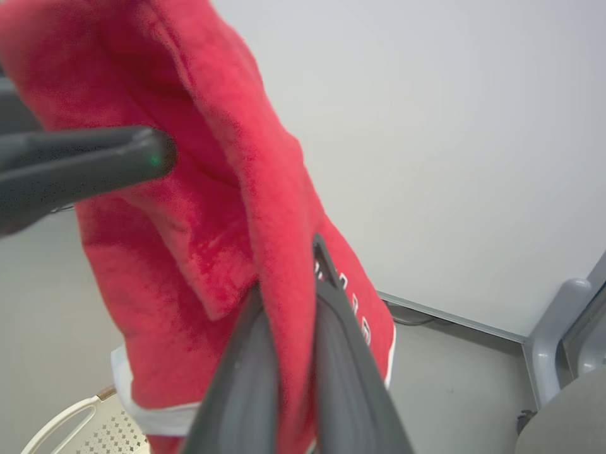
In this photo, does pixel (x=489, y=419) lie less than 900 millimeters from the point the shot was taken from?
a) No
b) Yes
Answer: b
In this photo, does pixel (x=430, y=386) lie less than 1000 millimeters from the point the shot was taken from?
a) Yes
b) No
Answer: a
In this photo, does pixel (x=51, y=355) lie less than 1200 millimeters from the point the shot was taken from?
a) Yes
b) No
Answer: a
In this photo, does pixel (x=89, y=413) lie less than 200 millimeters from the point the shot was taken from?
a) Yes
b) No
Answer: b
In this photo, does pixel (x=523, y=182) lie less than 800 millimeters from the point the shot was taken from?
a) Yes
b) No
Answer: a
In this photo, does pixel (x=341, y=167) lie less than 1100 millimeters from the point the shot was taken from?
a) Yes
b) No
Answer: a
